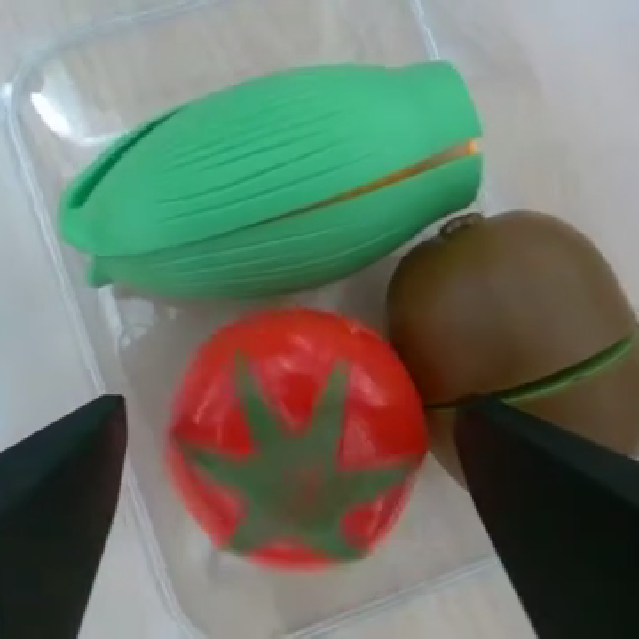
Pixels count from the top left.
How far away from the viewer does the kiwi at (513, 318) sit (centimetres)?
Around 10.9 cm.
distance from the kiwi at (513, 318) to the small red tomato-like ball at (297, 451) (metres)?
Around 0.048 m.
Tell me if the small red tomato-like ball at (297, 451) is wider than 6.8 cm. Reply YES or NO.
NO.
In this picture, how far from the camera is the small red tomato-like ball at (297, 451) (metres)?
Around 0.107 m.
